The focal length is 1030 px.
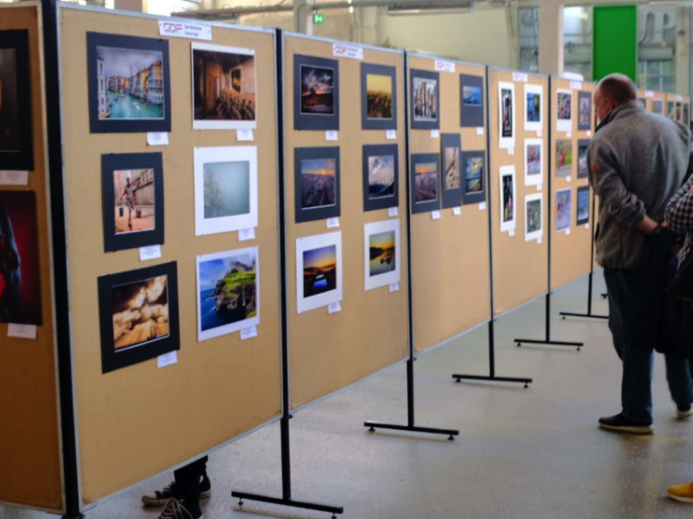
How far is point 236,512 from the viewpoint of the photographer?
170 inches

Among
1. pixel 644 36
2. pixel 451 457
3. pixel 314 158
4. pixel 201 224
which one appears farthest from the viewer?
pixel 644 36

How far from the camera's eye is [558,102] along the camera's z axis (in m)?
7.19

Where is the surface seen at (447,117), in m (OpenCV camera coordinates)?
(0.53, -0.75, 5.42)

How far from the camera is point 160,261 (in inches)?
131

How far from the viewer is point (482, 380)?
6519 millimetres

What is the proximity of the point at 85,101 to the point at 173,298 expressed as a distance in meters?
0.76

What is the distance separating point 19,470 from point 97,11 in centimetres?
137

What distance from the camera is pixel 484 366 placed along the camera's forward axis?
6913 mm

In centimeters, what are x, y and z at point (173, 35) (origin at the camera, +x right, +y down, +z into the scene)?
(-55, -72, 329)

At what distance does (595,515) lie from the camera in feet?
13.8

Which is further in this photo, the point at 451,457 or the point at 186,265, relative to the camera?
the point at 451,457

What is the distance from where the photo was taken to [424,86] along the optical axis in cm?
511

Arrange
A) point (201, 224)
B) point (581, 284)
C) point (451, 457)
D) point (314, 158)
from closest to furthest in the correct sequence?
point (201, 224), point (314, 158), point (451, 457), point (581, 284)

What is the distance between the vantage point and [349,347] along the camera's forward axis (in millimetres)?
4566

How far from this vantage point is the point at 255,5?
2188cm

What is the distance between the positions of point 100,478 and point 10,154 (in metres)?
1.01

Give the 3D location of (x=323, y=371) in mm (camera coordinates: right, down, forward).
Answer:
(-99, 478, 4391)

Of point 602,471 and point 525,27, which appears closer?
point 602,471

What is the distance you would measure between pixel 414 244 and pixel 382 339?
1.76ft

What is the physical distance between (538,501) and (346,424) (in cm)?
147

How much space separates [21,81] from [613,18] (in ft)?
59.8

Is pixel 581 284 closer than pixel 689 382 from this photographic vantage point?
No
